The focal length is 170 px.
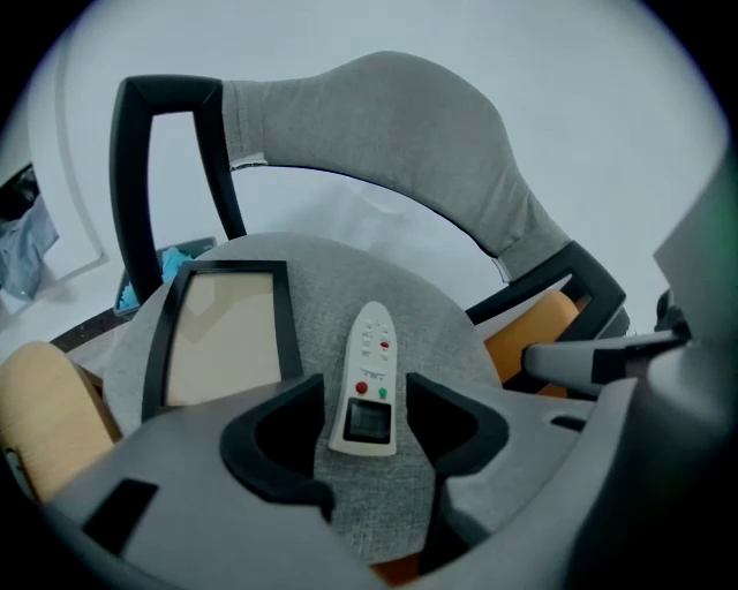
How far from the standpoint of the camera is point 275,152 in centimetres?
19.0

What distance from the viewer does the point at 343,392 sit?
10.8 centimetres

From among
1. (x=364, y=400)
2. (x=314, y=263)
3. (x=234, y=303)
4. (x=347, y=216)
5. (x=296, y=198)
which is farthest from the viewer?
(x=347, y=216)

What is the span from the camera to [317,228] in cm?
73.5

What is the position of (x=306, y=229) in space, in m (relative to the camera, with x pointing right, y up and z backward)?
(-0.272, 0.269, -0.696)

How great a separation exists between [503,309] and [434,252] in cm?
42.0

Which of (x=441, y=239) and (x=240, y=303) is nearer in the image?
(x=240, y=303)

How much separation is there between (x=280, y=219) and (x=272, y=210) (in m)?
0.05

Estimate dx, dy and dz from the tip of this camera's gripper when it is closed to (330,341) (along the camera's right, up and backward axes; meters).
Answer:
(-0.043, 0.010, -0.039)

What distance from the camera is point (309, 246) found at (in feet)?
0.79

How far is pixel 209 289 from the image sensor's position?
0.13m

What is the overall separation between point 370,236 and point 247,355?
634mm

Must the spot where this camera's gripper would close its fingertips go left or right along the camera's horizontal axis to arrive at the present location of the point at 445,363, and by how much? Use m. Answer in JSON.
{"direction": "right", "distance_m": 0.078}

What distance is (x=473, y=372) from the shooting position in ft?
0.61

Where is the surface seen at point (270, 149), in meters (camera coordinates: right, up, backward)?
(-0.138, 0.200, -0.182)

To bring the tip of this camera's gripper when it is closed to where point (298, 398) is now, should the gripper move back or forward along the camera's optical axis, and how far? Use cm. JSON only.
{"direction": "back", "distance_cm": 4.5}

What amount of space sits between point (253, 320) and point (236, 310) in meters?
0.02

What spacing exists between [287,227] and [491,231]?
0.66m

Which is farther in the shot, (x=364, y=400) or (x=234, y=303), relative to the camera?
(x=234, y=303)

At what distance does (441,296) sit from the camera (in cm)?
28.3

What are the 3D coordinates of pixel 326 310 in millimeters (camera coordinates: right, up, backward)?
(-43, -18, -171)

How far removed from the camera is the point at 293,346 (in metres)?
0.12

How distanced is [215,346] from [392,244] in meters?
0.69

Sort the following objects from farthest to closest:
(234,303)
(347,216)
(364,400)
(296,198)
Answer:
(347,216) > (296,198) > (234,303) > (364,400)

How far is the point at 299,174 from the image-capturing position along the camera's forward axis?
19.56 inches

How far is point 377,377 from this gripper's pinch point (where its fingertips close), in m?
0.01
